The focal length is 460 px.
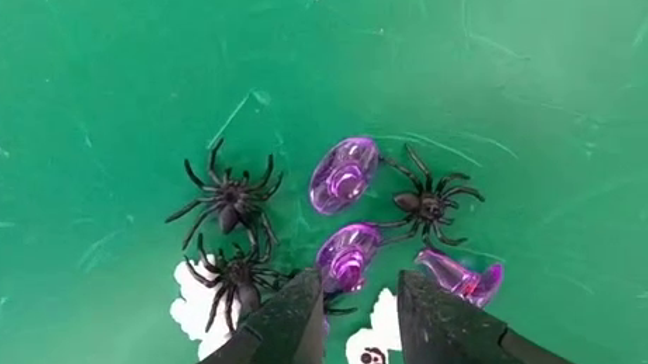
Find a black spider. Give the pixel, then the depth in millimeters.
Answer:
[235,278], 126 millimeters

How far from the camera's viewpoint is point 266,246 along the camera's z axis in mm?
131

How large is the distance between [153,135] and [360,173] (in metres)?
0.058

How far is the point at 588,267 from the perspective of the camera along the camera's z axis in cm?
14.4

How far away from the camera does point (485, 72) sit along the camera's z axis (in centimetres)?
12.8

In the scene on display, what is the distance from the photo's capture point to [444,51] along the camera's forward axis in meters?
0.126

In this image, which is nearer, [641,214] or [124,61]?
[124,61]

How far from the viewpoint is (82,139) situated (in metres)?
0.123

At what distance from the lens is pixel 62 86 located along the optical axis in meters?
0.120

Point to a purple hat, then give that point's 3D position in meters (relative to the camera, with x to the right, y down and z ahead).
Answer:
(349, 253), at (0.007, 0.021, 0.133)

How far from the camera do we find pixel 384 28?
0.123 metres

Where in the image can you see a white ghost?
(376, 349)

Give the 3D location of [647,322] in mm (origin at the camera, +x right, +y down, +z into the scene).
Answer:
(109, 48, 150)

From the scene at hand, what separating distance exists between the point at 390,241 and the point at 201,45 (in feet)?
0.247

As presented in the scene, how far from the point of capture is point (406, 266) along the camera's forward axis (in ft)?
0.451

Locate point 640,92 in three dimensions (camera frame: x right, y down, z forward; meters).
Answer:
(0.091, -0.026, 0.132)

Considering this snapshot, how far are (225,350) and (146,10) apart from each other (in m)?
0.092

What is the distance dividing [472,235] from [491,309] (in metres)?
0.027
